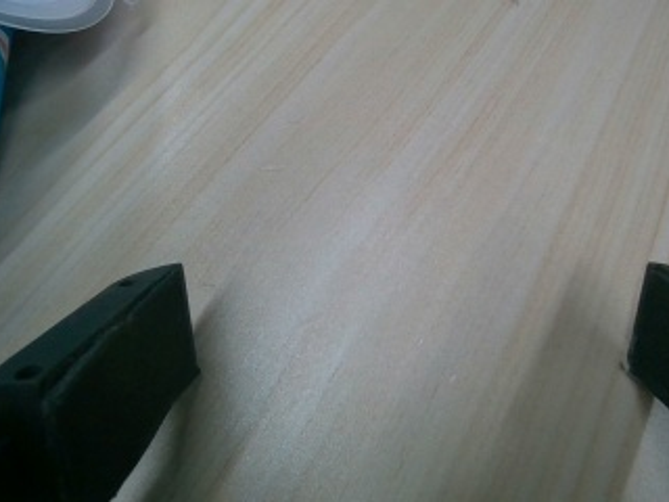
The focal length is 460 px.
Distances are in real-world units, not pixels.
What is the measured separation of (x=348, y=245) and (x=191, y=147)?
5.2 cm

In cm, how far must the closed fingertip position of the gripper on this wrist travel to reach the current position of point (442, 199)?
2.3

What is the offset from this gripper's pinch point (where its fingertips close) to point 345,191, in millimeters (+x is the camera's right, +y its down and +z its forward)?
(-15, -23, 4)

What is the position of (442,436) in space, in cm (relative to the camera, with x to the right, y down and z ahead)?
(2.2, 3.7, 9.0)

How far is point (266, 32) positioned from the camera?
14.6 cm

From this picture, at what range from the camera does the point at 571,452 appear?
0.09 m

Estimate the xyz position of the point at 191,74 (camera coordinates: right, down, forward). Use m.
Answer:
(-0.042, -0.053, 0.138)

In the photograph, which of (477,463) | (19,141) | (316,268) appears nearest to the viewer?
(477,463)

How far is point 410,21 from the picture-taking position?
145mm

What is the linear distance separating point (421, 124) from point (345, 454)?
0.09m

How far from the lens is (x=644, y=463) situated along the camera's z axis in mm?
85

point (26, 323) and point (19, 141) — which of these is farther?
point (19, 141)

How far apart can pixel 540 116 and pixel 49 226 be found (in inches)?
5.24

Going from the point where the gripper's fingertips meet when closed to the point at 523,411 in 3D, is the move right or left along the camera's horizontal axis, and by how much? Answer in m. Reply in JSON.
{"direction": "right", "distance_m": 0.021}

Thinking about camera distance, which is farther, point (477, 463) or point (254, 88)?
point (254, 88)

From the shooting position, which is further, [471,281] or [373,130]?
[373,130]

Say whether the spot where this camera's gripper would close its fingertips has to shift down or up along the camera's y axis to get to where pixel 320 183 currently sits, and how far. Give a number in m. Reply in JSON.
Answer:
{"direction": "up", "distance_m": 0.025}

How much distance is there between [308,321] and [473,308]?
37mm

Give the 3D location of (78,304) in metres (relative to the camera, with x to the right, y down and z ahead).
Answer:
(-0.057, 0.012, 0.105)

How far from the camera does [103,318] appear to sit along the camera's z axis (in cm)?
6.6

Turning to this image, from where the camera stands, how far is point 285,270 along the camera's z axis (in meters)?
0.11

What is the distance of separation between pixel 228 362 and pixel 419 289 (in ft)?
0.15

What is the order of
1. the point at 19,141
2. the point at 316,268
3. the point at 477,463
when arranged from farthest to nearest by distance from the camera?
the point at 19,141 > the point at 316,268 > the point at 477,463

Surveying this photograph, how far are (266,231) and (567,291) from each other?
7.3 cm

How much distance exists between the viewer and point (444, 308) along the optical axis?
0.333ft

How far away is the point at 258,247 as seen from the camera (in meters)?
0.11

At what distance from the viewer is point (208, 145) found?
0.12 metres
